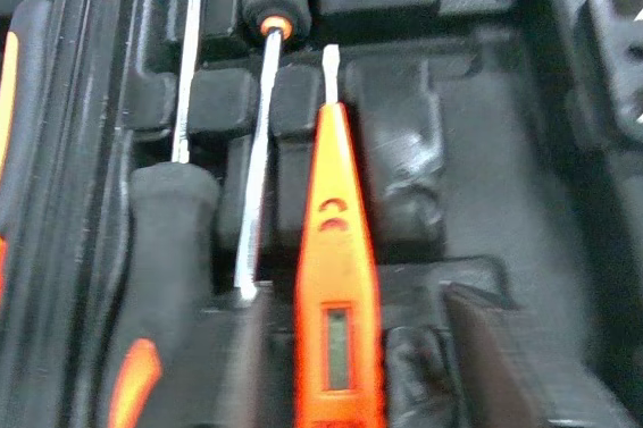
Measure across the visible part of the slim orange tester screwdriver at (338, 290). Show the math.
Physical size ≈ 1.8 cm
Edges: (297, 290), (377, 290)
Apparent size = 377 − 297 = 80 px
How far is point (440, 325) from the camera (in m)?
0.105
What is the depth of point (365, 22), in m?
0.127
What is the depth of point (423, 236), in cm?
10.4
